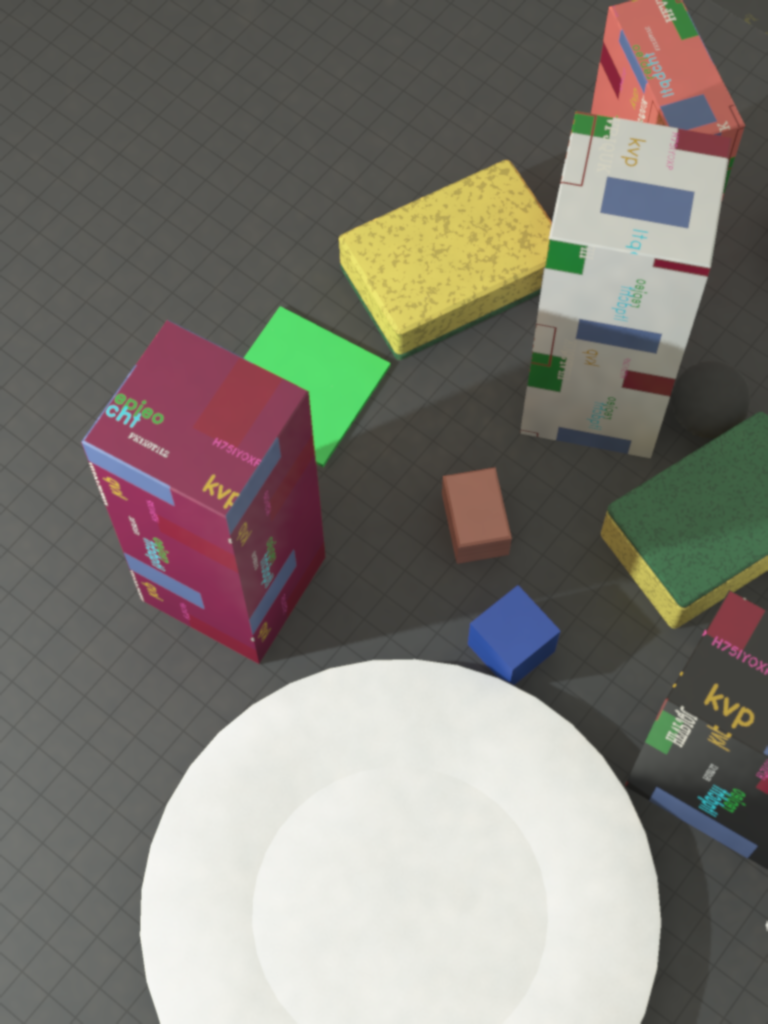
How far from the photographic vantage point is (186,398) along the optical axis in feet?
2.503

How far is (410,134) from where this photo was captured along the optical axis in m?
1.054

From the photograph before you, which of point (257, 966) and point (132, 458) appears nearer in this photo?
point (132, 458)

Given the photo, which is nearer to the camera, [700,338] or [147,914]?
[147,914]

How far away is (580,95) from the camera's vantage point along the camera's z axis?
1.065 m

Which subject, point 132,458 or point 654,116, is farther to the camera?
point 654,116

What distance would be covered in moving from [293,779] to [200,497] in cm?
20.5

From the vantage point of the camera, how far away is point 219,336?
3.279ft

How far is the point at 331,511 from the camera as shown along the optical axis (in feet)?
3.135

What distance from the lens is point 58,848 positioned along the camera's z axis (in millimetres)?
882

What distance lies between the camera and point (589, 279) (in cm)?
81.3

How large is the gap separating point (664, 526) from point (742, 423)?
75 millimetres

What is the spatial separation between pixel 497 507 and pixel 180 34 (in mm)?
383

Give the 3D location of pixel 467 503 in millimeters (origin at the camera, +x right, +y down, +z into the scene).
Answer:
(45, -5, 929)

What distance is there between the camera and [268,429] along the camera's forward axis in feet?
2.483

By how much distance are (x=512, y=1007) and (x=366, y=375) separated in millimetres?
354

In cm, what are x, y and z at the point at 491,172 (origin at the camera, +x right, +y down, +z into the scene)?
(6.2, -19.6, 100.3)

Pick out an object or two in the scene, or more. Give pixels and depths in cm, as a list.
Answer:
- block (513, 636): 89.1 cm
